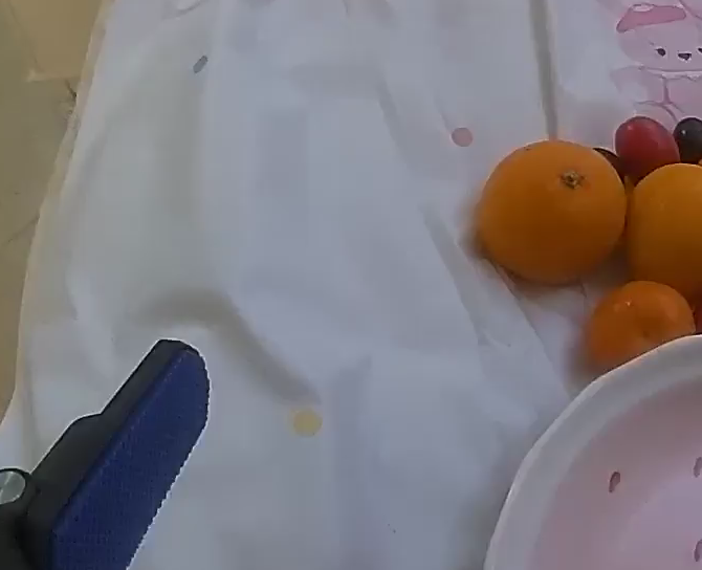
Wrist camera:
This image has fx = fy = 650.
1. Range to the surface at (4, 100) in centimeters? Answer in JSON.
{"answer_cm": 111.1}
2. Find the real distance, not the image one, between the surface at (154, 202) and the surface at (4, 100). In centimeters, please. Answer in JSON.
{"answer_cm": 107.3}
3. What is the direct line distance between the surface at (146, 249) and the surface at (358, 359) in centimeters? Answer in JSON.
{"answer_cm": 10.2}
